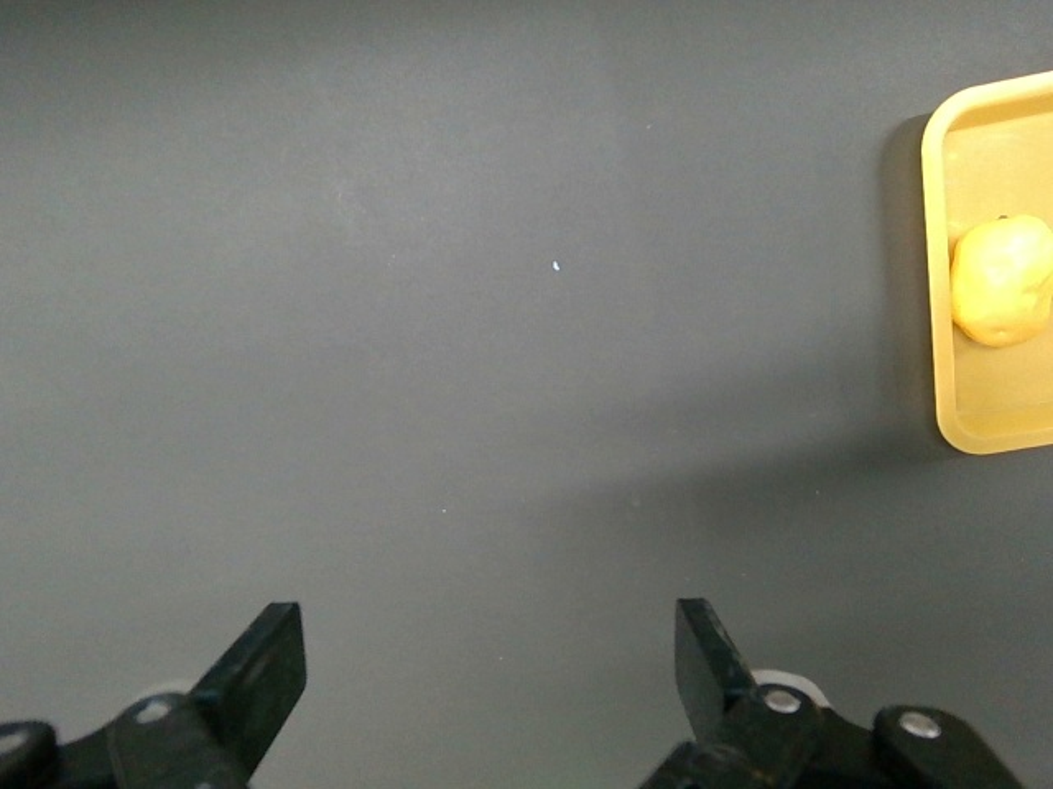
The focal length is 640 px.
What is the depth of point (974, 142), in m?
0.462
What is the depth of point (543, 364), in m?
0.509
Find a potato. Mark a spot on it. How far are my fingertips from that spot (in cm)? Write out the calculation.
Where the fingertips would meet: at (491, 642), depth: about 16.4 cm
Potato: at (1001, 280), depth: about 43.4 cm
Forward = object depth - fingertip depth = 43.4 - 16.4 = 27.0 cm
Right of the fingertips: about 33.3 cm
Down from the fingertips: about -14.6 cm
Total distance = sqrt(forward^2 + right^2 + down^2) = sqrt(27.0^2 + 33.3^2 + (-14.6)^2) = 45.3 cm
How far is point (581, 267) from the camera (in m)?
0.493
